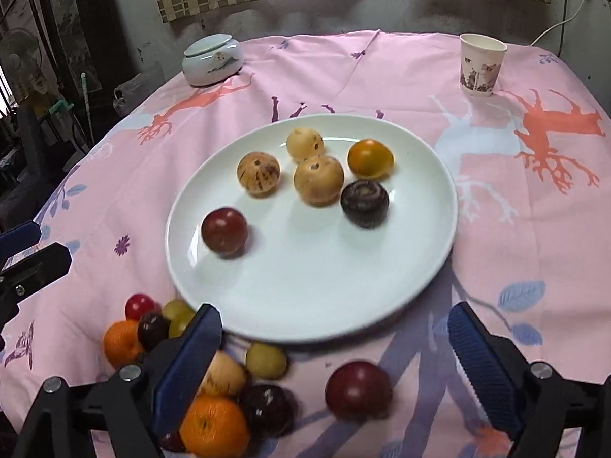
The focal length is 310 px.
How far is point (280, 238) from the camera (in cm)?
26.8
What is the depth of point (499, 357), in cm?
7.5
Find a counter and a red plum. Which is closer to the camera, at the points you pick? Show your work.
Counter: pixel (595, 247), depth ≈ 21.1 cm
Red plum: pixel (224, 231), depth ≈ 24.0 cm
Depths: 21.1 < 24.0
Closer: counter
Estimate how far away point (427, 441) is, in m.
0.153
